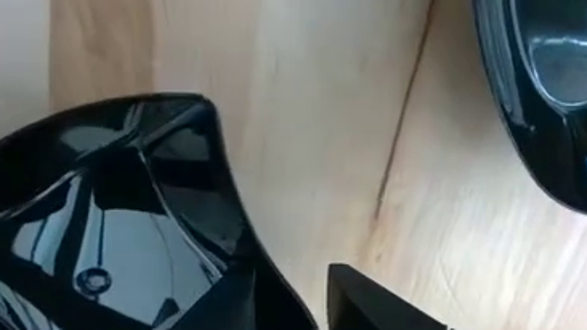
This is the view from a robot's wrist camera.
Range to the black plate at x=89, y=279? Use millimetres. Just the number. 92
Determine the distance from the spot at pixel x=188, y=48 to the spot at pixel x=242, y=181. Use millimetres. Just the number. 33
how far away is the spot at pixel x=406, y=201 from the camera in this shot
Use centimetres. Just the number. 13.9
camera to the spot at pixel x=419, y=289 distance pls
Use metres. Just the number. 0.149
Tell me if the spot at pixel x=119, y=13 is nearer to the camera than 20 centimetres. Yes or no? yes
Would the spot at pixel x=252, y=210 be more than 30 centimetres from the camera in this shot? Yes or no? no
